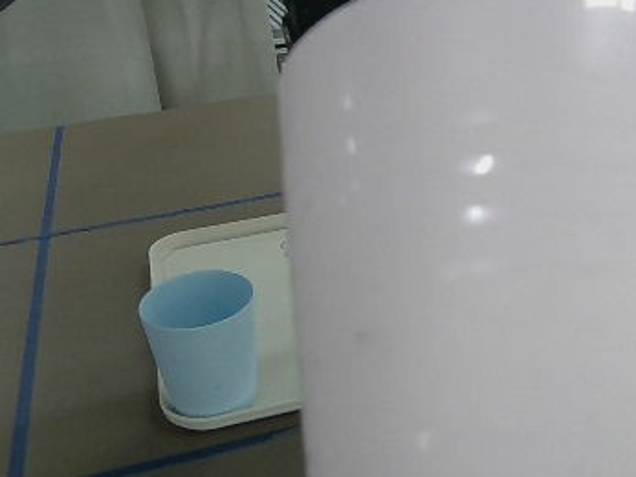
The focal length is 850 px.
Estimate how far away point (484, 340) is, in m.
0.131
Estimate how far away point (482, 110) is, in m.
0.135
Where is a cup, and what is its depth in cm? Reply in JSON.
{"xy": [217, 367], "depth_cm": 55.2}
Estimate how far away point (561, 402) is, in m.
0.129
